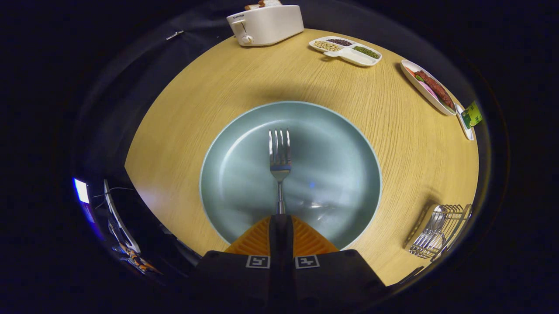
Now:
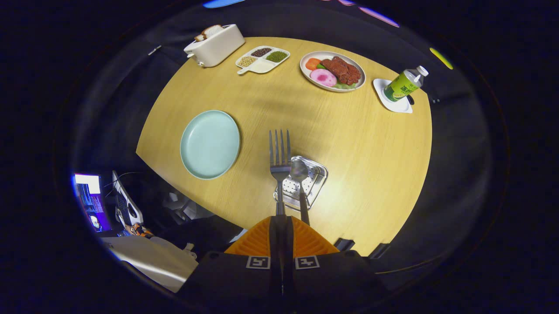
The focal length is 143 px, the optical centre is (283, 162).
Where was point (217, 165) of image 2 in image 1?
hidden
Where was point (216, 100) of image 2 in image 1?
[290, 89]
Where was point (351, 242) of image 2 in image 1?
out of view
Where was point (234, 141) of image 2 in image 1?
[355, 182]
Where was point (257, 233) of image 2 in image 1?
on the gripper
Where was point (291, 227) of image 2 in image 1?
on the gripper
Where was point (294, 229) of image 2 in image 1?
on the gripper
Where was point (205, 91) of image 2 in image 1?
[259, 73]
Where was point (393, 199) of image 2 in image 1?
out of view
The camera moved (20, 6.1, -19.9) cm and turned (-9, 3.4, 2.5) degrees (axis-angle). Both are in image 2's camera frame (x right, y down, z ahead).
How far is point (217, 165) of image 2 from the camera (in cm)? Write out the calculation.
Match in image 1: hidden, so can't triangulate
Depth: about 35.8 cm
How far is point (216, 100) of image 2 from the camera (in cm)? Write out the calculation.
Match in image 1: (290, 89)
Lens distortion: too large to triangulate
Depth: about 37.3 cm
